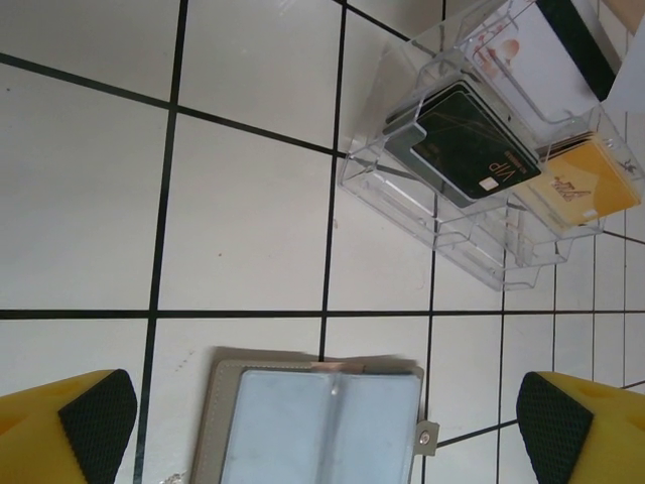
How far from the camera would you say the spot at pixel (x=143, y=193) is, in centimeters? About 18.4 centimeters.
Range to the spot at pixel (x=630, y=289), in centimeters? About 54.3 centimeters.
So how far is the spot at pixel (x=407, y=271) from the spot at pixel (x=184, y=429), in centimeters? About 17.4 centimeters.
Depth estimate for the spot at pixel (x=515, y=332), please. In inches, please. About 14.5 inches.
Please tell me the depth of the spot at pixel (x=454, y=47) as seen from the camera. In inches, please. About 8.4 inches.
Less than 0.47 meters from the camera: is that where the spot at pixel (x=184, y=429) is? Yes.
